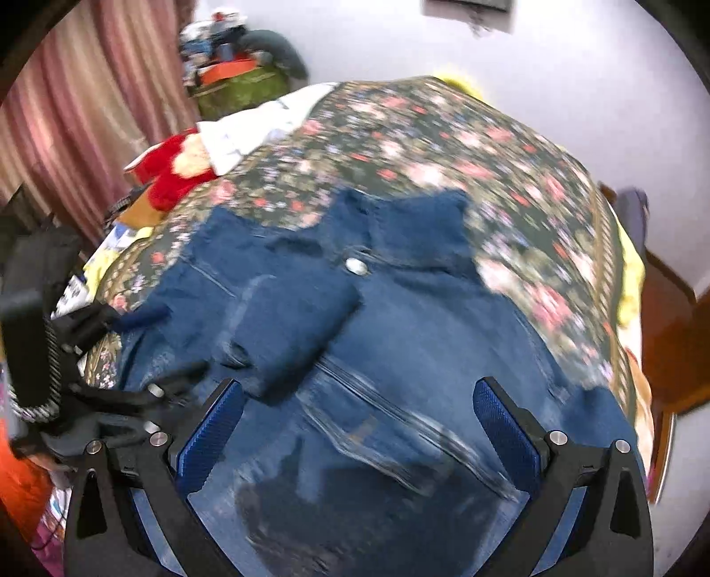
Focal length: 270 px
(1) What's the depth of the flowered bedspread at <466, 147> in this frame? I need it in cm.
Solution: Approx. 48.1 cm.
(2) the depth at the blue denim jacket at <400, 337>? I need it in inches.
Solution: Approx. 9.8 in.
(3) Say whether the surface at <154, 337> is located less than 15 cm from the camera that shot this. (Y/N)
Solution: N.
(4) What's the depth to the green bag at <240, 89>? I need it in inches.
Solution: Approx. 41.2 in.
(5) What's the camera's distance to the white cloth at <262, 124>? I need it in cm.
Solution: Approx. 55.5 cm.
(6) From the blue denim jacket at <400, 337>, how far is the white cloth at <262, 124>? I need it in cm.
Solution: Approx. 62.9 cm.
